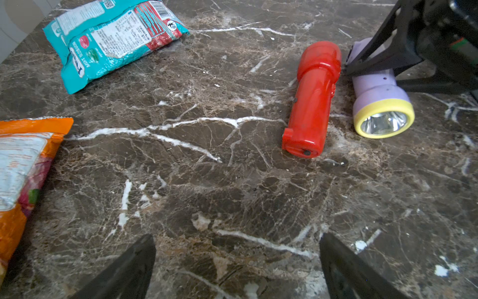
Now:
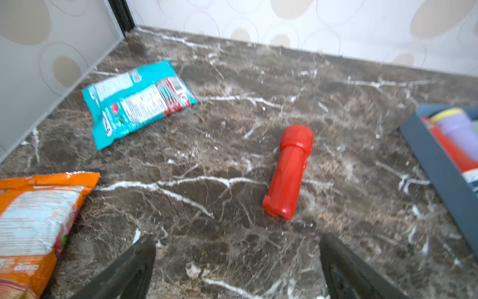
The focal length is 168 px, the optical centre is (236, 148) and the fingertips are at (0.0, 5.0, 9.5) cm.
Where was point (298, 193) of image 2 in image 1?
[327, 123]
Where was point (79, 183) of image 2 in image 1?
[47, 129]
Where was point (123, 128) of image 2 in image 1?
[98, 66]
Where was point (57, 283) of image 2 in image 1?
[33, 246]
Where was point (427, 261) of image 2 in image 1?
out of view
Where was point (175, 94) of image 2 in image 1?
[160, 20]
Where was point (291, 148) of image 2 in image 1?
[315, 70]
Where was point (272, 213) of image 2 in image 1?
[294, 150]
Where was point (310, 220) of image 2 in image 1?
[340, 158]
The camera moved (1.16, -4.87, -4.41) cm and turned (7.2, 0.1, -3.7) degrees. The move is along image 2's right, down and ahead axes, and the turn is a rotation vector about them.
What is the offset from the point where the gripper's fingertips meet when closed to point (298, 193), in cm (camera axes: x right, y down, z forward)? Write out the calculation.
In image 1: (327, 123)
Lens distortion: small, but non-square pixels can throw off triangulation
Depth ≈ 20.8 cm
Right of the camera ≈ 7.6 cm
Down from the camera ≈ 5.2 cm
Offset = (right, down, depth) - fingertips = (7.6, 5.2, 20.8) - (0.0, 5.0, 9.5) = (7.6, 0.2, 11.3) cm
Between the fingers? no
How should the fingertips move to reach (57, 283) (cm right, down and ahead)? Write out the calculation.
In image 1: (33, 246)
Lens distortion: small
Without the rotation = (33, 246) rotated by (-7.2, -0.1, 3.7) degrees = (8, 262)
Disparity in x = 8 - 57 = -49 px
Pixels from centre = 8 - 236 = -228 px
Depth = (focal length · move right - pixels from centre · move ahead) / disparity = (168 · 1.16 - (-228) · (-4.41)) / (-49) = (194.88 - 1005.48) / (-49) = -810.6 / (-49) = 16.5 cm
Right of the camera ≈ -17.7 cm
Down from the camera ≈ 12.4 cm
Offset = (right, down, depth) - fingertips = (-17.7, 12.4, 16.5) - (0.0, 5.0, 9.5) = (-17.7, 7.4, 7.0) cm
Between the fingers? no
